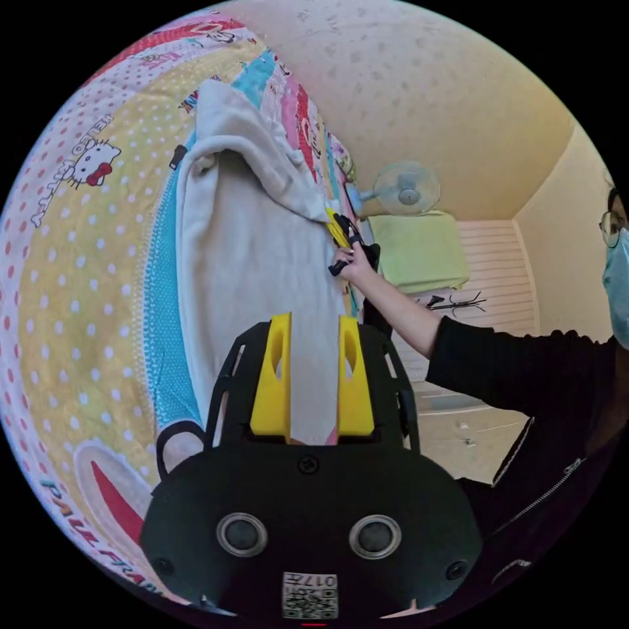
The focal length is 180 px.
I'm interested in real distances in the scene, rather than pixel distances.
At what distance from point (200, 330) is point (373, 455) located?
0.493 feet

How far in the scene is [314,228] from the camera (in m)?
0.409

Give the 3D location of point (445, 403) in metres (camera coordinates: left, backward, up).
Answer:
(-1.390, -1.593, -0.896)

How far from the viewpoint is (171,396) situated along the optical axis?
108mm

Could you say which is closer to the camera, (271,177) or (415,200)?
(271,177)

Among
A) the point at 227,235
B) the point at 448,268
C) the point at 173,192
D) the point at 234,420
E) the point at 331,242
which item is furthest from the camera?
the point at 448,268

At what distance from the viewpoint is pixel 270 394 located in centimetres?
7.3

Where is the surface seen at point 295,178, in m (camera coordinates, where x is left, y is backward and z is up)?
(0.045, -0.310, 0.290)

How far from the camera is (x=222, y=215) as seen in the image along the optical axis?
0.559ft

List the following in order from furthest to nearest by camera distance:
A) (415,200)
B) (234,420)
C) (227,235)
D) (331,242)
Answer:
1. (415,200)
2. (331,242)
3. (227,235)
4. (234,420)

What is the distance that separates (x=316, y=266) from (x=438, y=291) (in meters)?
2.051

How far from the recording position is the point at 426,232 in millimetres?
1739

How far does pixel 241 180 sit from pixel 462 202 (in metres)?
2.433

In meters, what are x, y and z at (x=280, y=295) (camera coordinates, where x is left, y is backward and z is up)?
(0.053, -0.265, 0.037)

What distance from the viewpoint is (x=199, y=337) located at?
13.5 centimetres

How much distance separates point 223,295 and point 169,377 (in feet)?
0.301

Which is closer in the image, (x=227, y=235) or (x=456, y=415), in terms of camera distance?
(x=227, y=235)

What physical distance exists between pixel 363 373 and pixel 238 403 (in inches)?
2.26

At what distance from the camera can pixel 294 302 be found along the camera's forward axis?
0.298 meters

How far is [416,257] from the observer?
1.784 meters

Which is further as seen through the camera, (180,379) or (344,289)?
(344,289)

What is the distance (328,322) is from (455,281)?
2078 mm

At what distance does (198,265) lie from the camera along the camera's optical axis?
5.46 inches
